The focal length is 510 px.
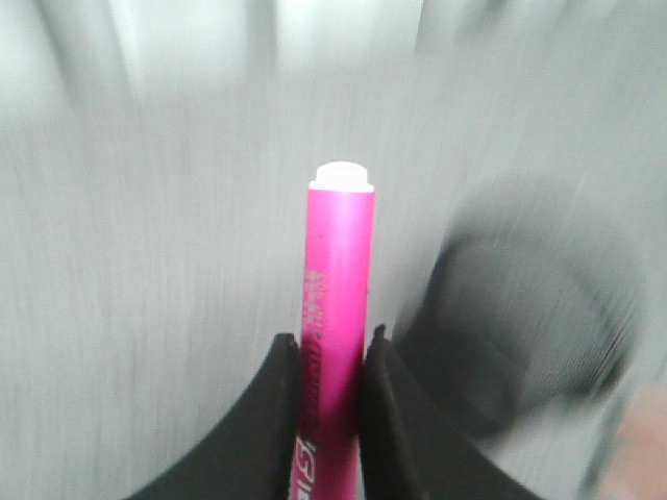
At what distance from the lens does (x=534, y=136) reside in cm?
42.7

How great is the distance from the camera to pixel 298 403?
3.80 inches

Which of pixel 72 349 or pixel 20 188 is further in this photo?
pixel 20 188

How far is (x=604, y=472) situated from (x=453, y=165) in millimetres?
221

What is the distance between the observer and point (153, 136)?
0.355m

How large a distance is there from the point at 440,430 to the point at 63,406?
24.0 cm

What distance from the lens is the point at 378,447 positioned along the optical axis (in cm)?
8.7

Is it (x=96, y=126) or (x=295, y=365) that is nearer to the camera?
(x=295, y=365)

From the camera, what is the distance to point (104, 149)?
342 millimetres

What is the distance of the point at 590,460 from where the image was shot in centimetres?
28.6

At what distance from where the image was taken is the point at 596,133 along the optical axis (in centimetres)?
44.3

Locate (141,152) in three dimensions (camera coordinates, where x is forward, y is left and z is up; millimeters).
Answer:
(346, 129, 52)

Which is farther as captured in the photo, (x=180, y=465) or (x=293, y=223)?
(x=293, y=223)

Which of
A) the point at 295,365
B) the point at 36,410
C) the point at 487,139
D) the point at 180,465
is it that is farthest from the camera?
the point at 487,139

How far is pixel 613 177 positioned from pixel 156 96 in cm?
36.0

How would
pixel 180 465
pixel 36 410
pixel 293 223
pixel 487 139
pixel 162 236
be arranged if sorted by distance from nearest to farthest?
pixel 180 465 → pixel 36 410 → pixel 162 236 → pixel 293 223 → pixel 487 139

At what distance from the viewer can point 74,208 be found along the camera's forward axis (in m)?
0.316

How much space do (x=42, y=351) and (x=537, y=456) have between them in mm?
269

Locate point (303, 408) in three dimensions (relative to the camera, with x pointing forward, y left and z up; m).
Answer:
(0.104, 0.006, -0.036)

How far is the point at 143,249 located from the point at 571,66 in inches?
16.32

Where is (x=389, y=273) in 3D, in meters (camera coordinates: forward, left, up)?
(0.332, -0.036, -0.029)

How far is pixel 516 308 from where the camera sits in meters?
0.245

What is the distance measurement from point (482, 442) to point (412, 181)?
191 mm
